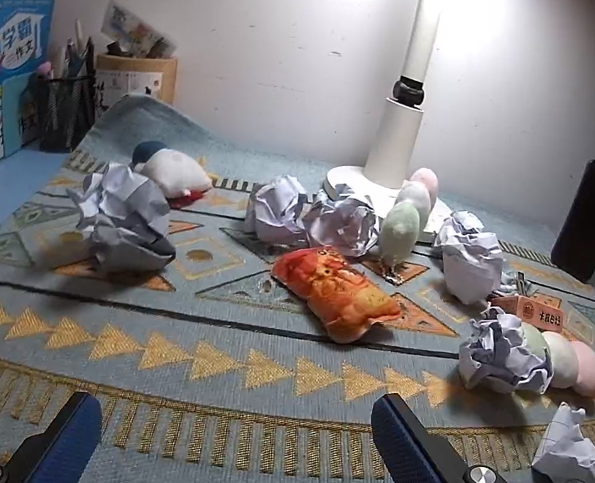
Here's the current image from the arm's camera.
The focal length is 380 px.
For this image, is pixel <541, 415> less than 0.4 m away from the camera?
Yep
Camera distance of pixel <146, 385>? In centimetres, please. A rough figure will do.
15 cm
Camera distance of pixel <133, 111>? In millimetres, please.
349 mm
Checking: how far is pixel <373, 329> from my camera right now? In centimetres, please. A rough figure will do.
23 cm
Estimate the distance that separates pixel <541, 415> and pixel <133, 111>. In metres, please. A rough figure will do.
0.44 m
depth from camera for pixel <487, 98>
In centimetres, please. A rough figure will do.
44 cm
